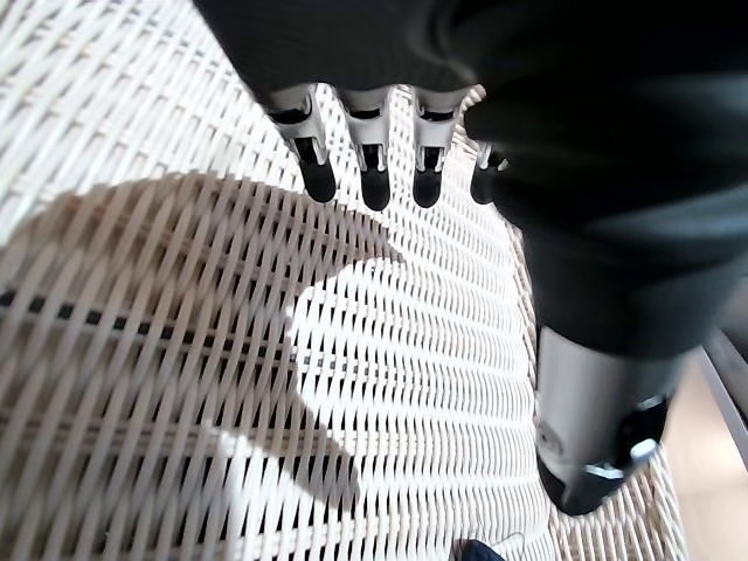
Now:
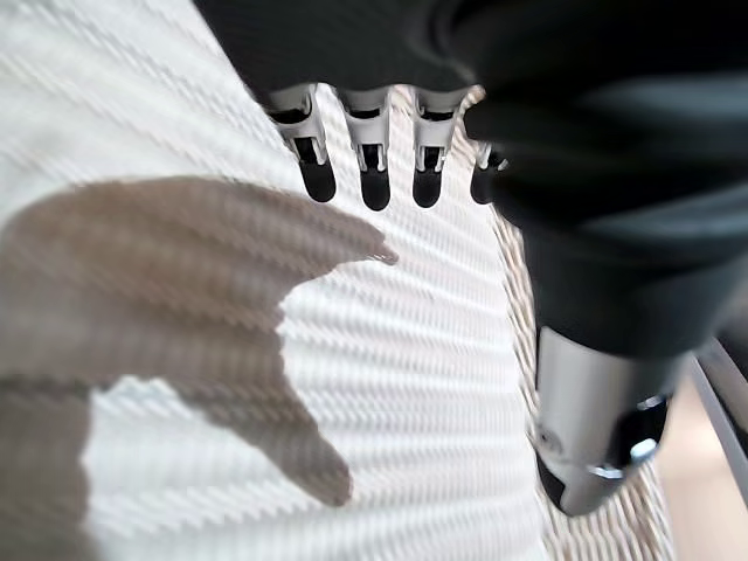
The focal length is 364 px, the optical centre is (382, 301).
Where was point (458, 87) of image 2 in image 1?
on the gripper
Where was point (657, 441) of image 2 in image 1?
on the gripper
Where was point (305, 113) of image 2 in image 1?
on the gripper
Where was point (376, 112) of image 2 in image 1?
on the gripper
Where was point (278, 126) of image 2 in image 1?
on the gripper
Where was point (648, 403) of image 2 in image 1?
on the gripper
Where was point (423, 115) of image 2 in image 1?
on the gripper
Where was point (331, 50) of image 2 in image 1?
on the gripper
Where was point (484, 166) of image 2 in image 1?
on the gripper
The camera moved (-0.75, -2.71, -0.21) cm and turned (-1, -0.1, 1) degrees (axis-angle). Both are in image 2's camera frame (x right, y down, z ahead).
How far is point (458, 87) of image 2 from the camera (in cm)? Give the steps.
Same point in image 1: it moves with the camera, so can't triangulate
Depth by eye ~ 8.0 cm
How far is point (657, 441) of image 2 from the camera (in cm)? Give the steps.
Same point in image 1: it moves with the camera, so can't triangulate
Depth by eye ~ 7.0 cm
